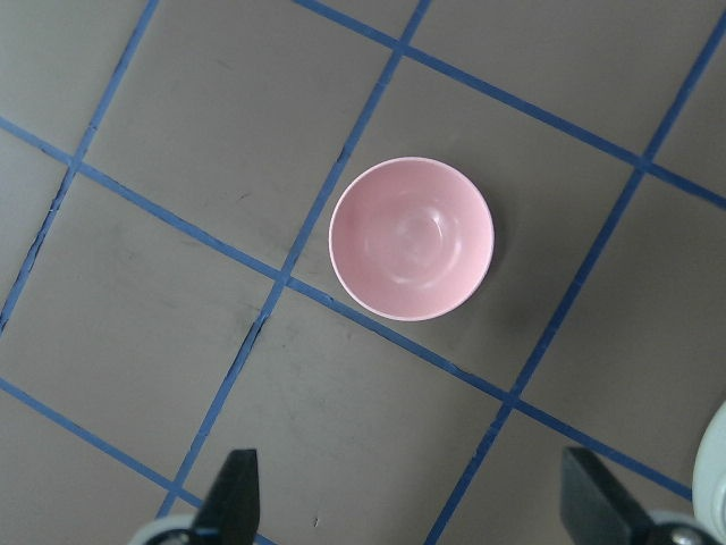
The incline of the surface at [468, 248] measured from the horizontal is 54°.
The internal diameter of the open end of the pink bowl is 5.0 inches.
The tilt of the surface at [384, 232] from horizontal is 4°.
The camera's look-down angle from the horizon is 82°.
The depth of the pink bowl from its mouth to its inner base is 1.9 inches.
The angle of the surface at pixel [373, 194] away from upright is 26°.
